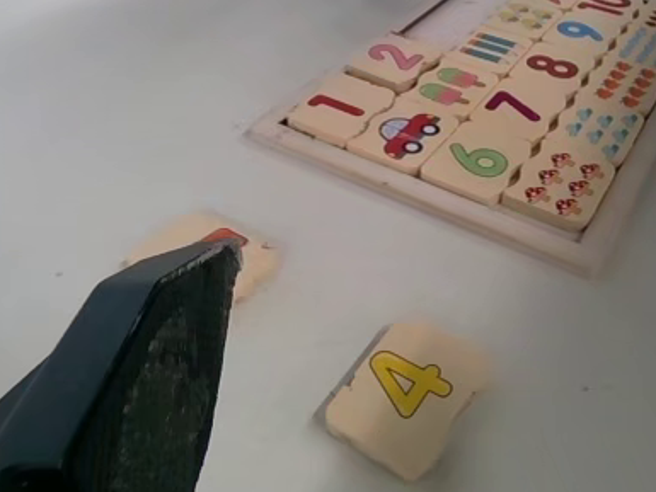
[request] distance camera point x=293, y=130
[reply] The depth is 23.7 cm.
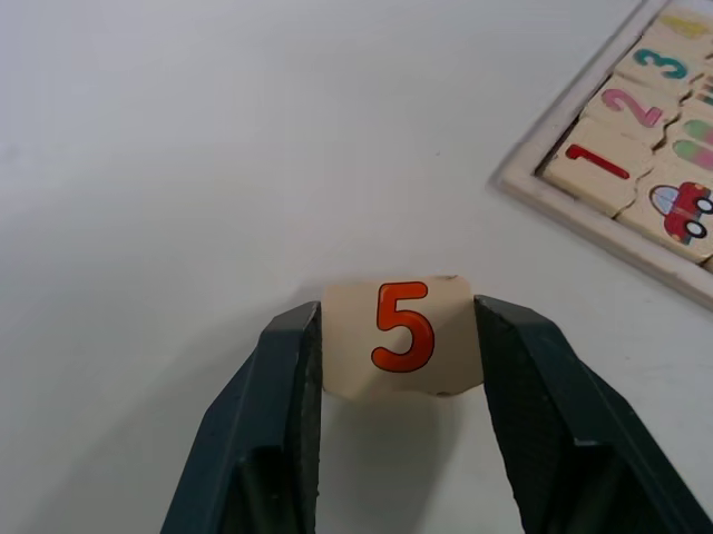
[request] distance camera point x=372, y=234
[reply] The depth is 12.9 cm.
